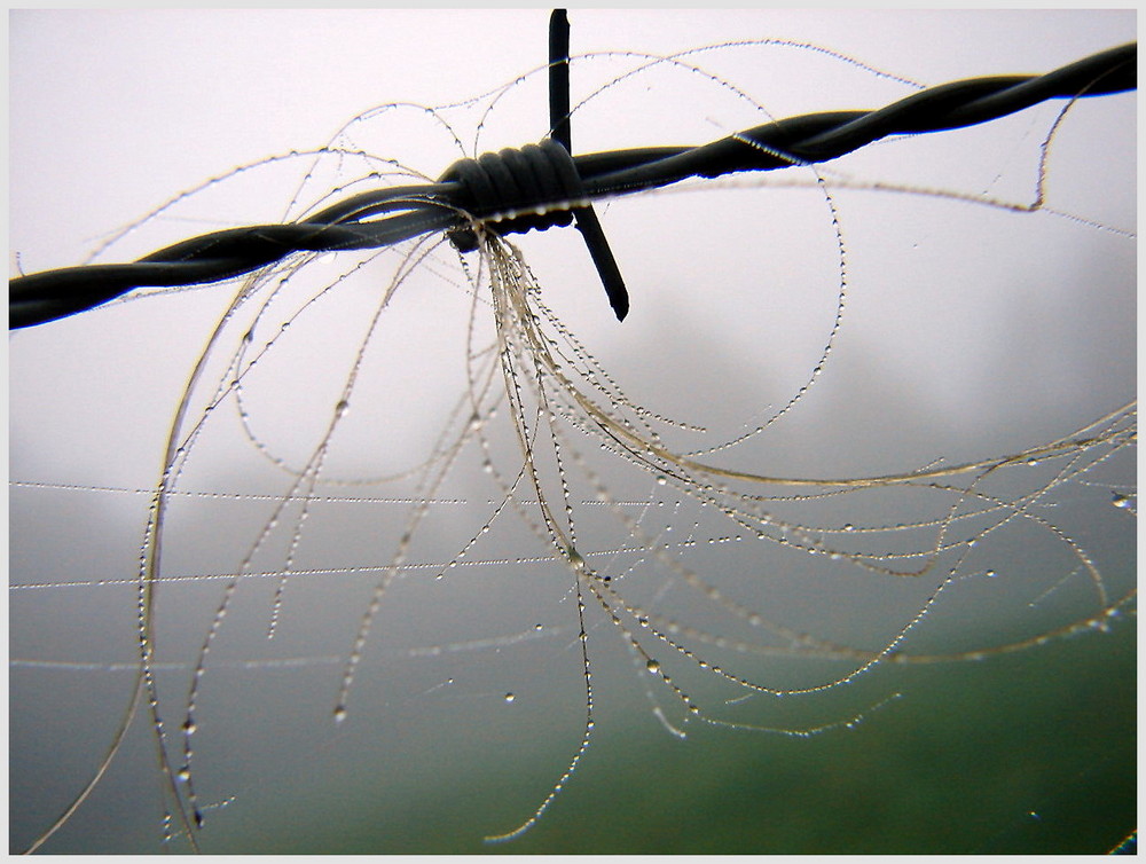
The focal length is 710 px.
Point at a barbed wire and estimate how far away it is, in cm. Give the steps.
Position in the image: (554, 187)
Edge pixels: (8, 299), (1131, 67)
Span in the image = √((1131 − 8)² + (299 − 67)²) = 1147 px
Real span ≈ 10.5 cm
Distance = focal length × real span ÷ span in the image = 710 × 10.5 ÷ 1147 = 6.5 cm
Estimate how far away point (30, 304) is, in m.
0.056
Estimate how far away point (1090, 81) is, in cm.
6.4
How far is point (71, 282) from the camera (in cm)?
5.6
